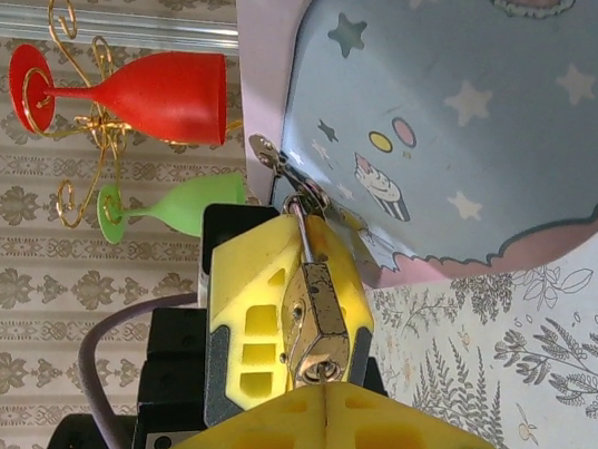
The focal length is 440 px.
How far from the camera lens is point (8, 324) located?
2.475 feet

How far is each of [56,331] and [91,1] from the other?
56.7cm

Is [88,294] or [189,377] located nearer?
[189,377]

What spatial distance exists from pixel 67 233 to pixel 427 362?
26.52 inches

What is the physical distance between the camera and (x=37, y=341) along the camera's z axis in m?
0.755

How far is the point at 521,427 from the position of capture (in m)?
0.214

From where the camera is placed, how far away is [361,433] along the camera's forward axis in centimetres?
7.0

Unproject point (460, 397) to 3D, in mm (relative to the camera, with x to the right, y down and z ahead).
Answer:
(109, 116, 283)

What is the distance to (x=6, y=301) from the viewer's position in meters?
0.757

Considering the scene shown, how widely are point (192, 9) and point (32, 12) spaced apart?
10.57 inches

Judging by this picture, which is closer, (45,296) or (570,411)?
(570,411)

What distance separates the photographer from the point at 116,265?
2.550ft

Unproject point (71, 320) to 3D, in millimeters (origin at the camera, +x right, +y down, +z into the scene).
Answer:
(-393, 166, 763)

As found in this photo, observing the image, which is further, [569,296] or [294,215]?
[569,296]

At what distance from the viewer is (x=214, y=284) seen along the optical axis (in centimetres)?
13.9

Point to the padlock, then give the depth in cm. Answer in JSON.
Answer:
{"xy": [316, 325], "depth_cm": 10.1}

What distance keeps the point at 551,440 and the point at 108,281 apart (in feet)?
2.417

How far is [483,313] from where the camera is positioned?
0.850ft
